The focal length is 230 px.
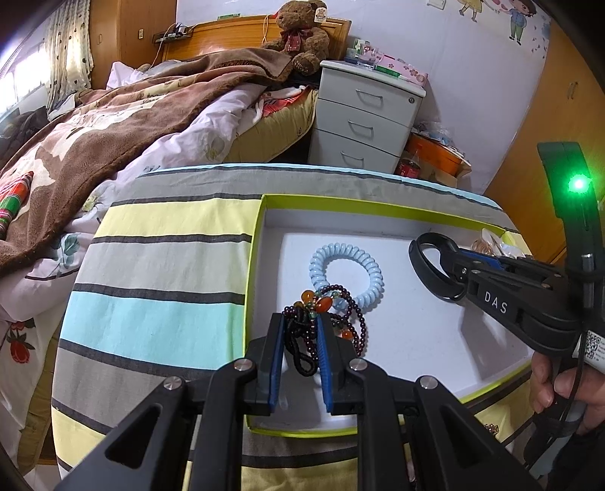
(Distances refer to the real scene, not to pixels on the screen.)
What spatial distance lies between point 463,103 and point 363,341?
54.12 inches

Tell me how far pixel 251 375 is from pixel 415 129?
4.226 feet

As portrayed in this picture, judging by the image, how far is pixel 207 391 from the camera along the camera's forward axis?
0.064 metres

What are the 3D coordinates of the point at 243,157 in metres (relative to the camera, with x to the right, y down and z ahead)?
(-0.159, -0.294, 0.608)

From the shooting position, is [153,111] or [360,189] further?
[153,111]

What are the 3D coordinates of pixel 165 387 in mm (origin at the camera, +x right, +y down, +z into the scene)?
(-47, 44, 62)

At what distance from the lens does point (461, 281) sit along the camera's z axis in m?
0.150

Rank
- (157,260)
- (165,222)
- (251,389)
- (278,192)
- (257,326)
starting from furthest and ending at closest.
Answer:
(278,192) → (165,222) → (157,260) → (257,326) → (251,389)

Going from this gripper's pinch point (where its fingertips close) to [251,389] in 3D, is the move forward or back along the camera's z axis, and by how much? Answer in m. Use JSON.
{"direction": "back", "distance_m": 0.061}

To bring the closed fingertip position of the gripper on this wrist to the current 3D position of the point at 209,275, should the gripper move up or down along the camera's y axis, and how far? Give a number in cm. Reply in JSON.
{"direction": "up", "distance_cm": 2.4}

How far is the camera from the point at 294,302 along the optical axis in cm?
13.5

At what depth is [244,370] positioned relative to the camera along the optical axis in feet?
0.246

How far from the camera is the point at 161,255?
0.159 m

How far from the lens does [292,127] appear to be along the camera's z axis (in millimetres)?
751

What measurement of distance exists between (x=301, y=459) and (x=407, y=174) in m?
1.087

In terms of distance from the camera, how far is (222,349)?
4.98 inches

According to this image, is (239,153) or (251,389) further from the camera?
(239,153)

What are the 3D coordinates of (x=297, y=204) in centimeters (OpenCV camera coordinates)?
(-0.2, -4.1, 17.1)

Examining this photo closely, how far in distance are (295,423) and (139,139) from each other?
1.822 ft

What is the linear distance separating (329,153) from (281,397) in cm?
98.9

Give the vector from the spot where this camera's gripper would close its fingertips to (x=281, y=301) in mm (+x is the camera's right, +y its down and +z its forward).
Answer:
(-11, -8, 18)

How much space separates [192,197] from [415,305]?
21.7cm

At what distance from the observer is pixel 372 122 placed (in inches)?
29.51

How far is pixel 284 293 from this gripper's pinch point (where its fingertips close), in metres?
0.027

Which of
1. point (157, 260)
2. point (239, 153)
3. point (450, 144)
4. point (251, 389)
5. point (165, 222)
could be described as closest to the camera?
point (251, 389)

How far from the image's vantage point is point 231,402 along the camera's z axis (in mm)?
59

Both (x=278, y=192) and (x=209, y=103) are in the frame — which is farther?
(x=209, y=103)
